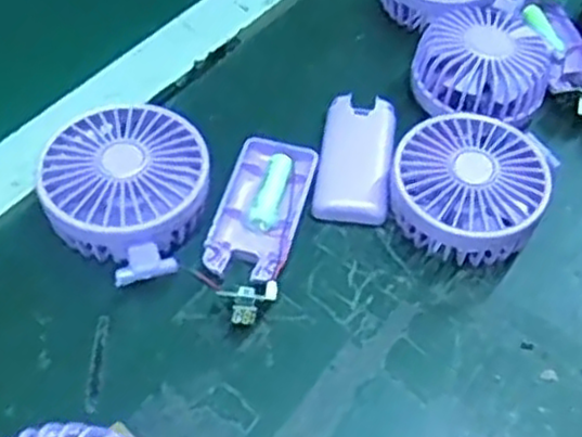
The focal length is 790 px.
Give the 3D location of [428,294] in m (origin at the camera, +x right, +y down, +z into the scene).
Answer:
(0.076, 0.042, 0.434)

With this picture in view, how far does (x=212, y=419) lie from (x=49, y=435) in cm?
8.1

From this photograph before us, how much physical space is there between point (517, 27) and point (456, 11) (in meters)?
0.041

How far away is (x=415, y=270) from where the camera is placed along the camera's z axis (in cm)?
44.1

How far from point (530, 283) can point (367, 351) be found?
0.103m

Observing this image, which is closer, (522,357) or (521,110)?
(522,357)

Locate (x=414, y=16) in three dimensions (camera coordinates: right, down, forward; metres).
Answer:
(0.087, -0.142, 0.546)

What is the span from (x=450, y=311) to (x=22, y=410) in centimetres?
21.9

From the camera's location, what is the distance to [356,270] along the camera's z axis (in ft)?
1.453

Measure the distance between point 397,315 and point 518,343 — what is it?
0.218ft

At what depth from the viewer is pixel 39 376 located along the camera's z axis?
1.332ft

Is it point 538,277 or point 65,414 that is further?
point 538,277

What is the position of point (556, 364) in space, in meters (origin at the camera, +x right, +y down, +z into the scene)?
(0.140, 0.077, 0.409)

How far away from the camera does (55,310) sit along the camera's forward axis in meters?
0.427

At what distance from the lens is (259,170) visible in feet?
1.555

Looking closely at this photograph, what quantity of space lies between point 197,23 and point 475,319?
27.9 centimetres

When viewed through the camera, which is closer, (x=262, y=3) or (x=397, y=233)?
(x=397, y=233)

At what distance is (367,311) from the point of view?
1.404ft

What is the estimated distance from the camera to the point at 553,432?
1.271 feet

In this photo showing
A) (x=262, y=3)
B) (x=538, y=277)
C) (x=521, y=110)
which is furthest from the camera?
(x=262, y=3)

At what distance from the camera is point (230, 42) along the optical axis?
21.41 inches

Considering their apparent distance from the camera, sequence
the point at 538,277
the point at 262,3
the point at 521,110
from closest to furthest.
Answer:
the point at 538,277
the point at 521,110
the point at 262,3

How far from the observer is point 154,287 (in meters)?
0.435
